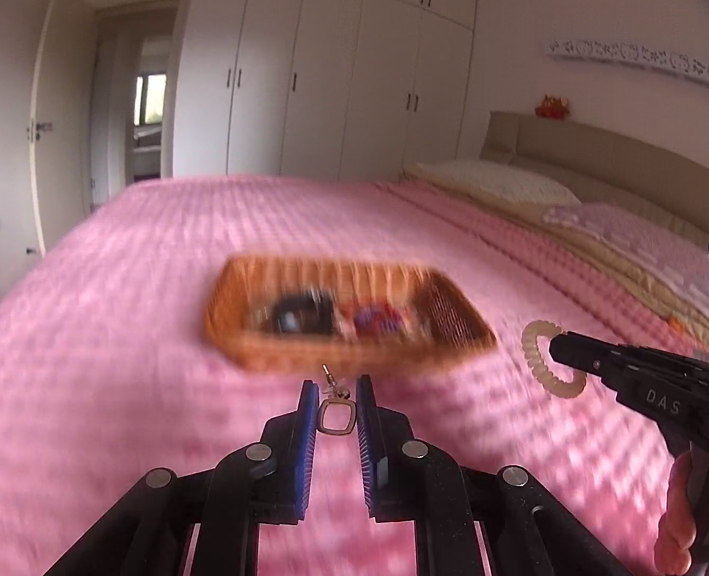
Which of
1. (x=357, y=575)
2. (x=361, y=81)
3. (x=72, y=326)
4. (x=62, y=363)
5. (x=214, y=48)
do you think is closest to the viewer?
(x=357, y=575)

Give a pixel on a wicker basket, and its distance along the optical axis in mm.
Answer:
[244, 353], 251 mm

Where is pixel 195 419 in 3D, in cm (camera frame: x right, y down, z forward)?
(-13.3, 10.9, 23.4)

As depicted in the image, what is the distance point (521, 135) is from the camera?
1.579m

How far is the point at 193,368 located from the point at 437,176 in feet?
4.739

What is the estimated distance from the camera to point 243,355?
26.6 centimetres

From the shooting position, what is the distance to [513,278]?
0.677 m

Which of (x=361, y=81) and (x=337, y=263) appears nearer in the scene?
(x=337, y=263)

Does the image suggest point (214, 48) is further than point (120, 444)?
Yes

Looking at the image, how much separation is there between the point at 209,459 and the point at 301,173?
2.118m

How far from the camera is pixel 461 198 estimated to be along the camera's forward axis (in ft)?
4.288

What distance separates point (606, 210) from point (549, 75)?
1335 mm

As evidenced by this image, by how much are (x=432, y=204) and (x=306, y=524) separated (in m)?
1.195

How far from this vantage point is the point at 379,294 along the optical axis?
449mm

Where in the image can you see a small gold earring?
[335,416]

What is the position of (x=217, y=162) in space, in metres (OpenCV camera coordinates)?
(-0.861, -0.816, 1.848)

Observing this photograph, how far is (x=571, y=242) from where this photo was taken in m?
0.839

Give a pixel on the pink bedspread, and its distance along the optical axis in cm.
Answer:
(74, 329), 28.7 cm

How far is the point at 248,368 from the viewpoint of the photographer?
0.290 m

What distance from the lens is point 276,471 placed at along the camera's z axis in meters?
0.072
